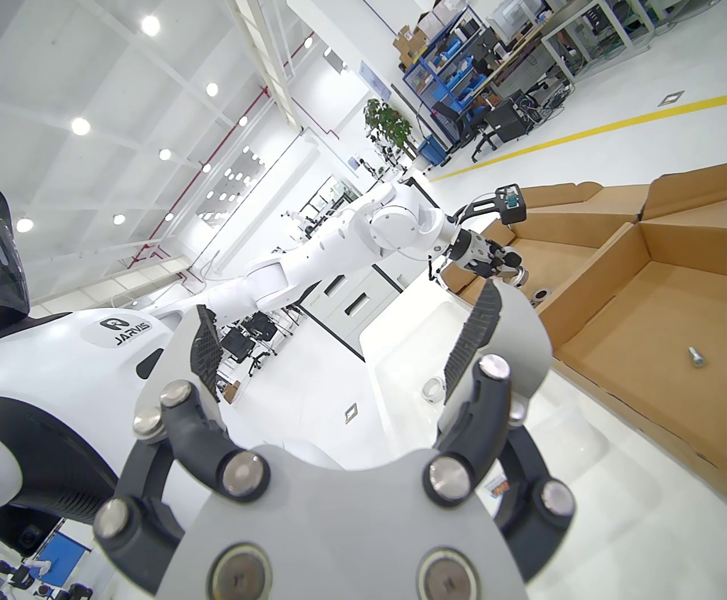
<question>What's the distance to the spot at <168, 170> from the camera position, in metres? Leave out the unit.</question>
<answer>4.782</answer>
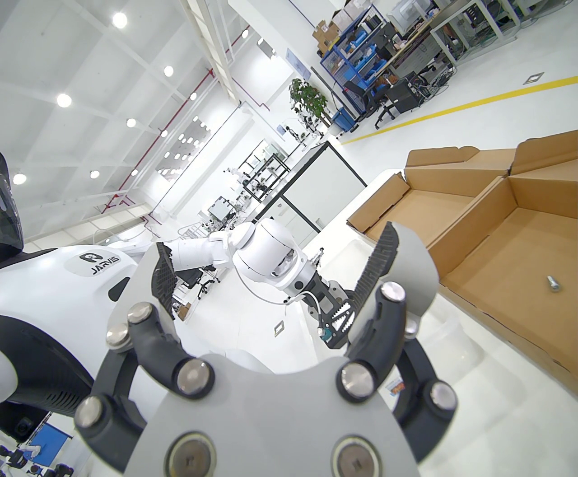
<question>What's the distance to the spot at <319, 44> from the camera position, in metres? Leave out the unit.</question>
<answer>3.484</answer>
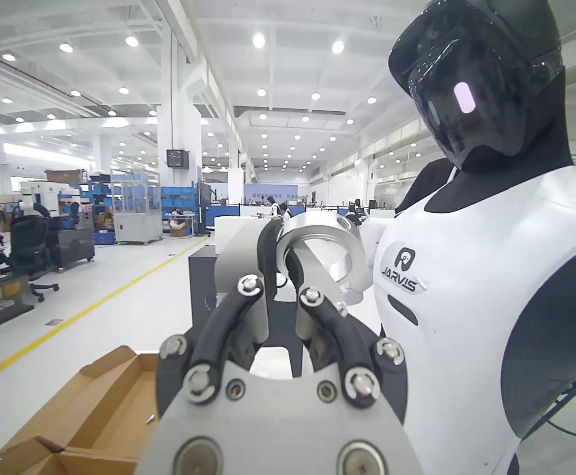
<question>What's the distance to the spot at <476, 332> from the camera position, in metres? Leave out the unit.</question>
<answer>0.206</answer>
